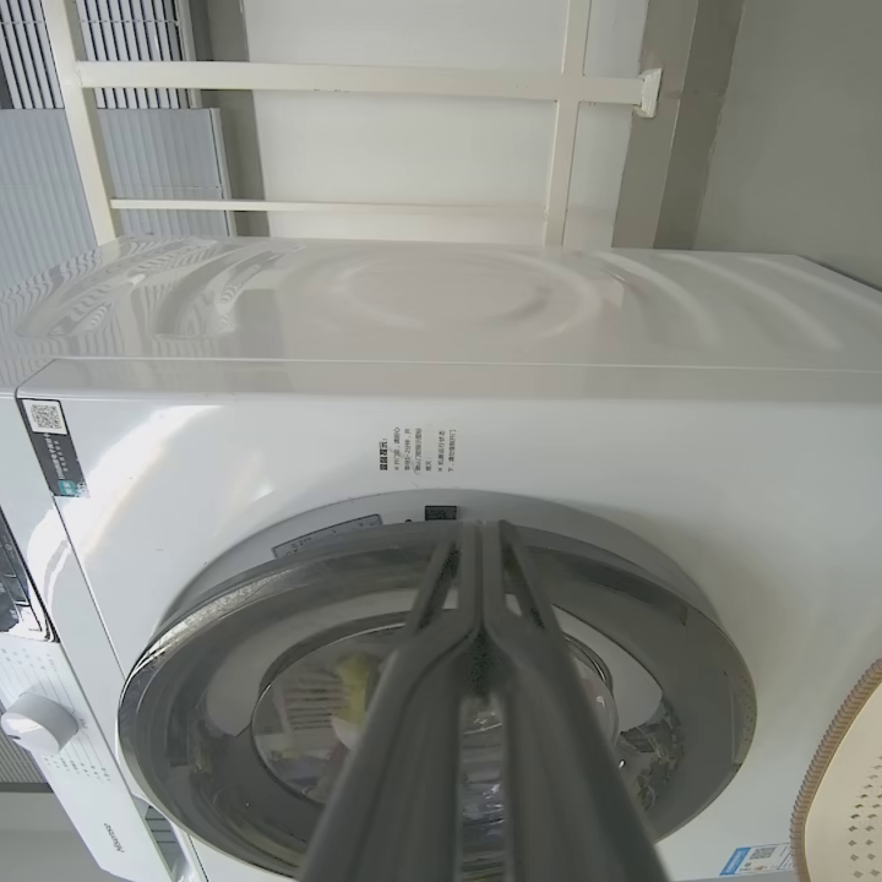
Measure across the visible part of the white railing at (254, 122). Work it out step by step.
Actual size ~ 75.4 cm
Edges: (69, 122), (576, 122)
Size in pixels = 576 - 69 = 507 px
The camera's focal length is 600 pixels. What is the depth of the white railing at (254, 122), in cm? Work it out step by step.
Distance = focal length * actual size / size in pixels = 600 * 75.4 / 507 = 89.2 cm
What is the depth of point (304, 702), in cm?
45.4
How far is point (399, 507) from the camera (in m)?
0.364
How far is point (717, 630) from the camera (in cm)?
35.0
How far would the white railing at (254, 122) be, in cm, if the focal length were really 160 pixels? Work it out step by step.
Distance = focal length * actual size / size in pixels = 160 * 75.4 / 507 = 23.8 cm
